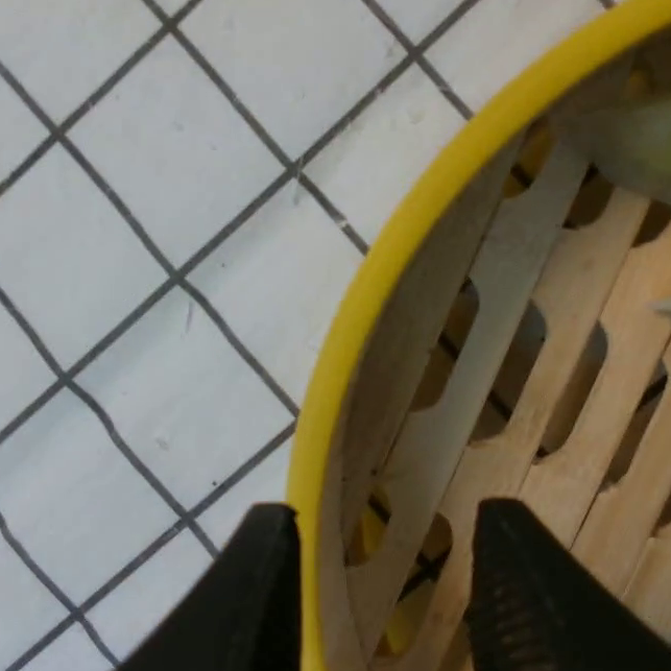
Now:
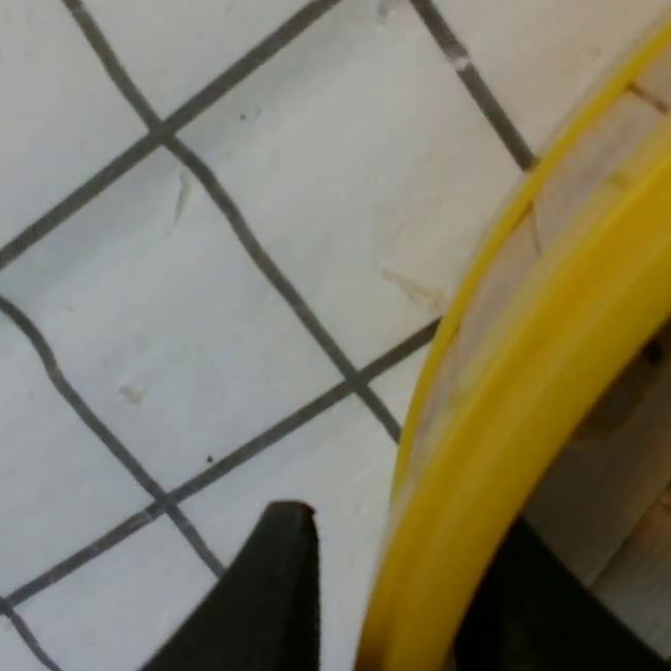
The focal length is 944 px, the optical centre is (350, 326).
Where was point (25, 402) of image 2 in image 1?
[94, 458]
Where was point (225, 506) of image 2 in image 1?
[226, 516]
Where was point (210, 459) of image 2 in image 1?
[214, 483]
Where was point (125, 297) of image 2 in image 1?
[157, 381]
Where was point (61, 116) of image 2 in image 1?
[118, 275]
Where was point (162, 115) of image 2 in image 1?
[176, 267]
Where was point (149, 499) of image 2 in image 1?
[176, 517]
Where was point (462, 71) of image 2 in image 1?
[343, 228]
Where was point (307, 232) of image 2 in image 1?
[264, 327]
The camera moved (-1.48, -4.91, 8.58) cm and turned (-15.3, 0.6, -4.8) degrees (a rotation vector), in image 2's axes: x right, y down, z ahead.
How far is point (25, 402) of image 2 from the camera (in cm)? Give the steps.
In image 1: (94, 458)
Lens distortion: small
With the camera's turn undone = (94, 458) rotated by (15.3, -0.6, 4.8) degrees = (83, 182)
Shift in y = 182 - 402 = -220 px
Pixels from centre = 182 - 326 = -144 px
Depth = (focal length × move down - pixels from centre × move ahead) / shift = (944 × (-4.91) - (-144) × 8.58) / (-220) = (-4635.04 - (-1235.52)) / (-220) = -3399.52 / (-220) = 15.5 cm
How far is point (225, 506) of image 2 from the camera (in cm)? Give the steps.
In image 1: (226, 516)
Lens distortion: small
With the camera's turn undone = (226, 516) rotated by (15.3, -0.6, 4.8) degrees = (213, 250)
Shift in y = 250 - 506 = -256 px
Pixels from centre = 250 - 326 = -76 px
Depth = (focal length × move down - pixels from centre × move ahead) / shift = (944 × (-4.91) - (-76) × 8.58) / (-256) = (-4635.04 - (-652.08)) / (-256) = -3982.96 / (-256) = 15.6 cm
